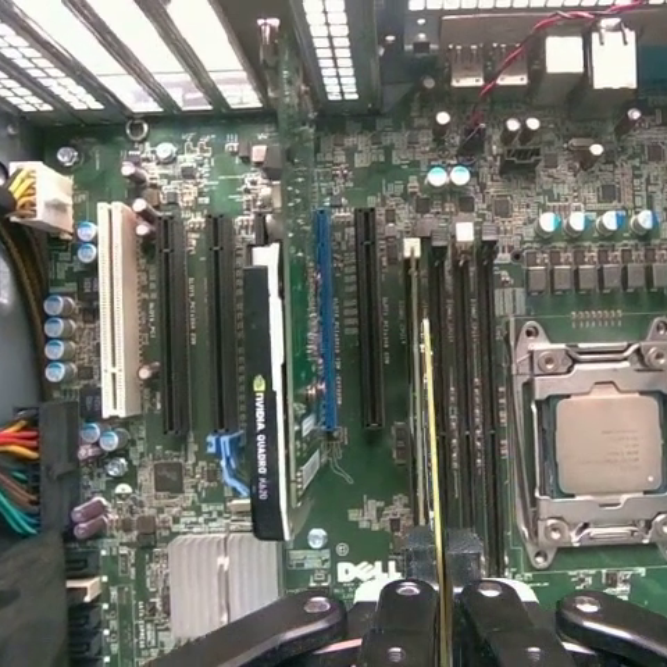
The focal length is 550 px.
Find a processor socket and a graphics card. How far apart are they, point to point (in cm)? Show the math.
Processor socket: pixel (600, 438), depth ≈ 22.5 cm
Graphics card: pixel (270, 403), depth ≈ 16.2 cm
Gap across the image ≈ 12.2 cm
Depth gap = 22.5 − 16.2 = 6.3 cm
Straight-line distance = √(gap across the image² + depth gap²) = √(12.2² + 6.3²) = 13.7 cm
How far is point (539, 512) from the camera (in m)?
0.226
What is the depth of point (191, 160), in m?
0.233
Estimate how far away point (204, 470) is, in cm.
23.0
